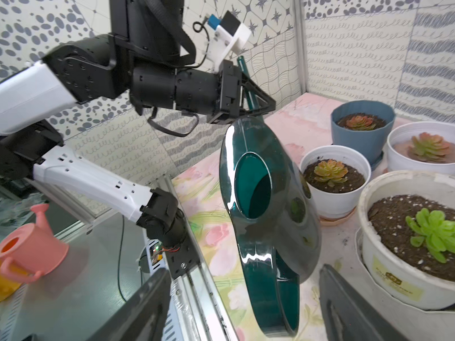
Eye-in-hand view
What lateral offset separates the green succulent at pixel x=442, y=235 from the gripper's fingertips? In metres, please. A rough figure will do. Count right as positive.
+0.26
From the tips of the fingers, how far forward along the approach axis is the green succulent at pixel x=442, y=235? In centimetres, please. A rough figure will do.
12
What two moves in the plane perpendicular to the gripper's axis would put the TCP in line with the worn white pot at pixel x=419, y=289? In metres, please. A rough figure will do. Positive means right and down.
(+0.23, +0.15)
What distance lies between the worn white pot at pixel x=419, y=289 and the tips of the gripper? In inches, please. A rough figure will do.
11
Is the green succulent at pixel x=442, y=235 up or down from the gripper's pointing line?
down
